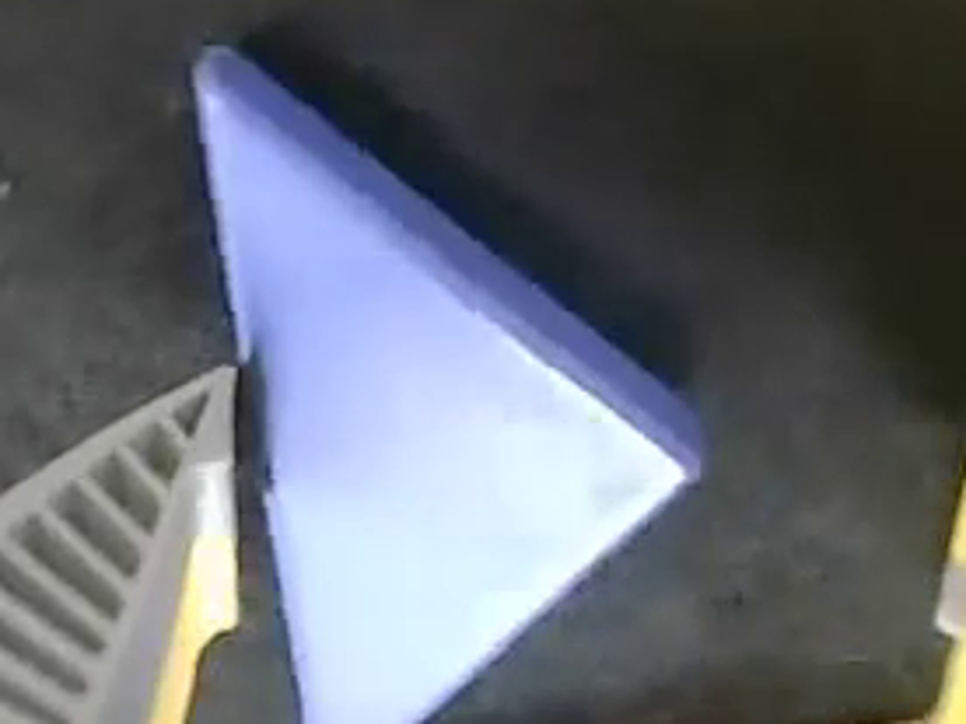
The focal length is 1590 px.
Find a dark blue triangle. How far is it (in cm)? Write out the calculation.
Pixel: (460, 445)
Edge pixels: (264, 424), (626, 361)
Size in pixels = √((626 - 264)² + (424 - 361)²) = 367 px
True size ≈ 2.8 cm
Depth = focal length · true size / size in pixels = 1590 · 2.8 / 367 = 12.1 cm
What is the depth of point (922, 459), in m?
0.125
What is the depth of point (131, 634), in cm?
9.9
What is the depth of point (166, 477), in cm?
11.3
